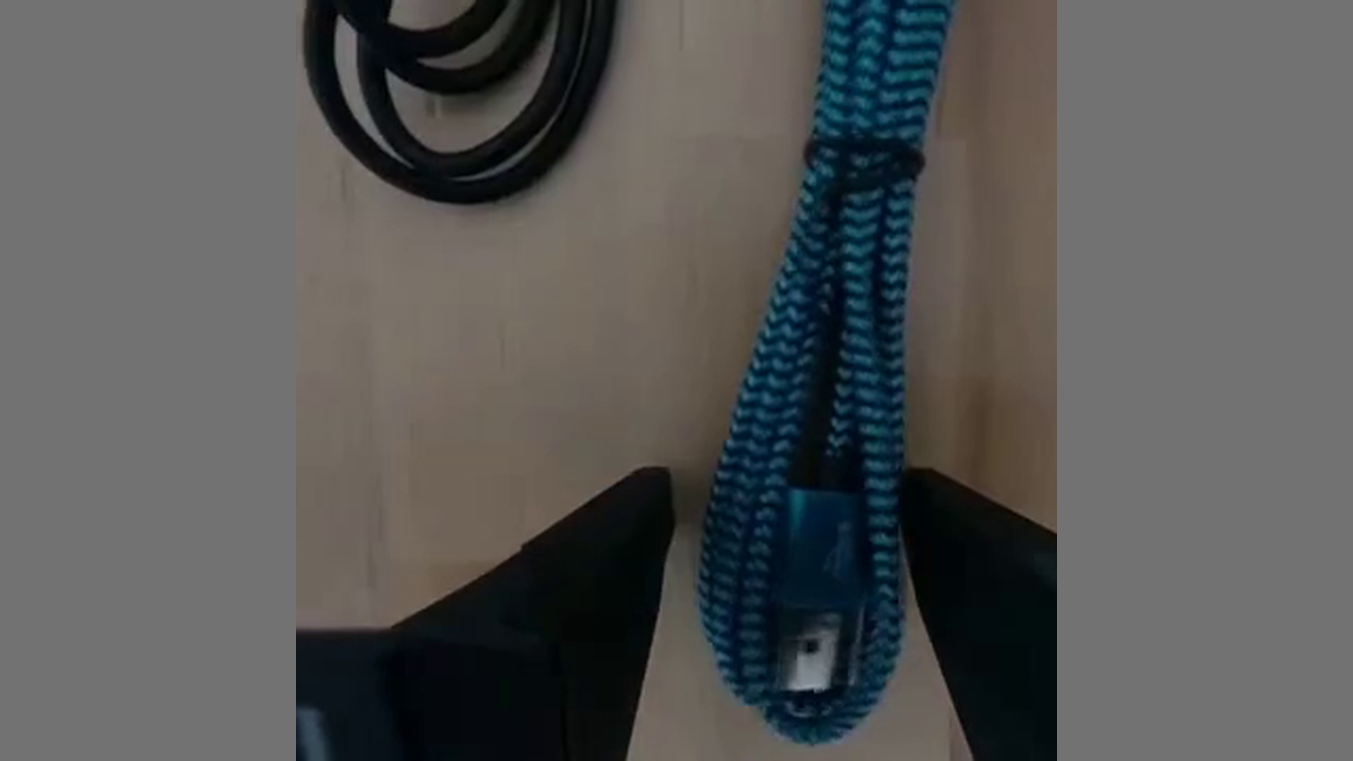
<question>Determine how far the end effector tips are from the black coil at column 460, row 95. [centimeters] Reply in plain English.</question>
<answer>About 7.8 centimeters from the black coil at column 460, row 95.</answer>
